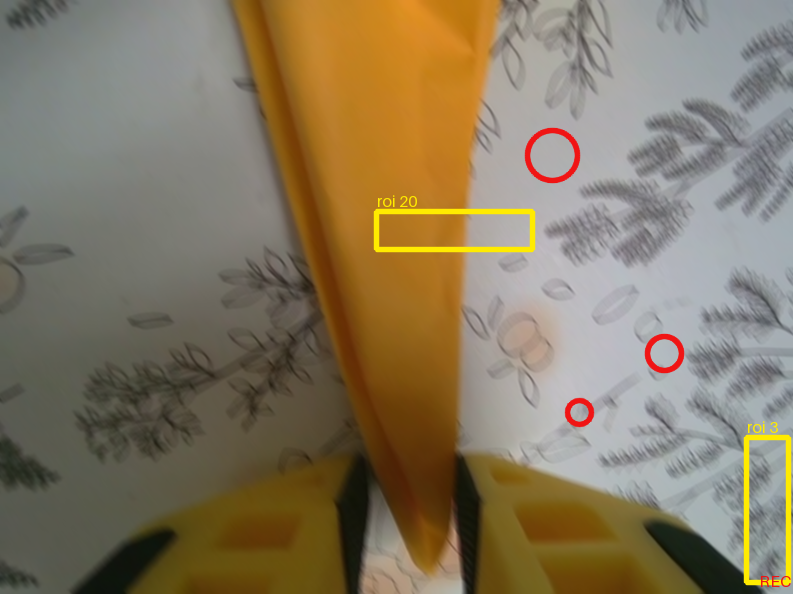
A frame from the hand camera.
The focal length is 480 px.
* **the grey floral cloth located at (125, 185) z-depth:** 7.1cm.
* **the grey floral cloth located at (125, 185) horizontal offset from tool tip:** Left: 4.2cm.
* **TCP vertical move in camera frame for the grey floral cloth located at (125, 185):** Up.
